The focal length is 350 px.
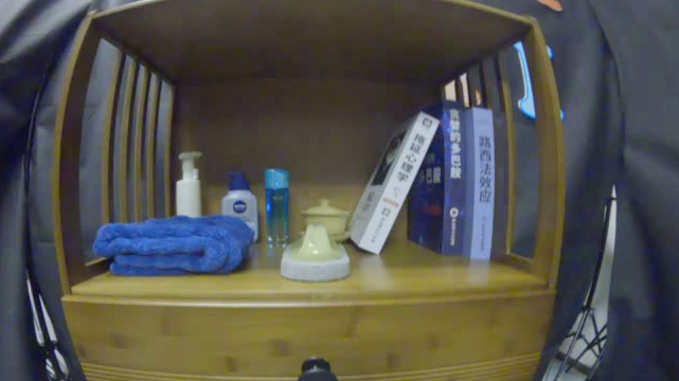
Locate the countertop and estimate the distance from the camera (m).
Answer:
(432, 279), 0.358 m

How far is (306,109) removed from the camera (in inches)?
26.76

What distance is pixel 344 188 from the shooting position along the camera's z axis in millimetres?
677

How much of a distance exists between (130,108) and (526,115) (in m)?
0.86

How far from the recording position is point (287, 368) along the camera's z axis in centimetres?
28.0

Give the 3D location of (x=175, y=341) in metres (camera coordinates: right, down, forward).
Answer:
(-0.158, 0.155, 0.271)

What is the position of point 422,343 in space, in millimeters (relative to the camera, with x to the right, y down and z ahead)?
(82, 165, 296)

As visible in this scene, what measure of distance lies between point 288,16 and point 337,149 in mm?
334

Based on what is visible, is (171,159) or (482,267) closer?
(482,267)

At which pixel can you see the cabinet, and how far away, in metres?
[305,341], 0.285 metres

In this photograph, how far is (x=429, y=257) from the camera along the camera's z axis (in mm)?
475

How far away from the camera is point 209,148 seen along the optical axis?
0.65 m

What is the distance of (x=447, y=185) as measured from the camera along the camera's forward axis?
1.640ft

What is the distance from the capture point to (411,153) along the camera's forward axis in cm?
51.2

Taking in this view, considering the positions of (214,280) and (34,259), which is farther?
(34,259)

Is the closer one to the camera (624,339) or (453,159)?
(453,159)

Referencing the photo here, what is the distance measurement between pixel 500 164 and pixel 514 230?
11.0 cm

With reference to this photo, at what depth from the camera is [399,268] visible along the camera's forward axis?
0.41 meters

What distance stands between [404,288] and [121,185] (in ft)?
1.32
